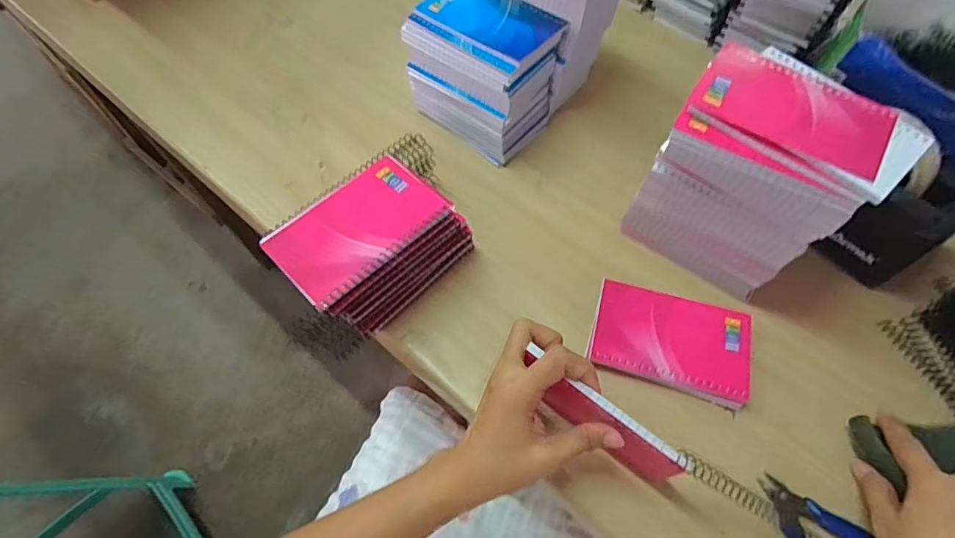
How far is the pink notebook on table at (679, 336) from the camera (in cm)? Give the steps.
Edge pixels: (593, 325), (750, 365)
True size ~ 13.9 cm
Size in the image = sqrt((750 - 593)**2 + (365 - 325)**2) = 162 px
Focal length ~ 500 px
Distance from the camera = focal length * true size / size in the image = 500 * 13.9 / 162 = 42.9 cm
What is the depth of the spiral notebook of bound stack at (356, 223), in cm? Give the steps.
Edge pixels: (290, 280), (421, 178)
True size ~ 13.5 cm
Size in the image = sqrt((421 - 290)**2 + (280 - 178)**2) = 166 px
Distance from the camera = focal length * true size / size in the image = 500 * 13.5 / 166 = 40.7 cm
